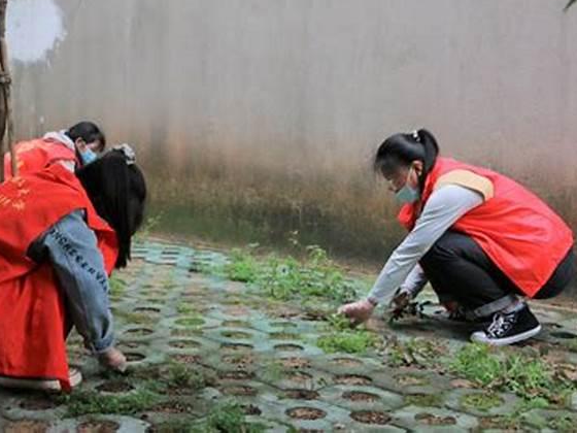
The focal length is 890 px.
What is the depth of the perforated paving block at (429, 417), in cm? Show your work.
Endpoints: (395, 419), (476, 419)
Actual span: about 24.3 cm
Apparent span = 476 - 395 = 81 px
Distance from the camera = focal length * actual span / apparent span = 890 * 24.3 / 81 = 267.0 cm
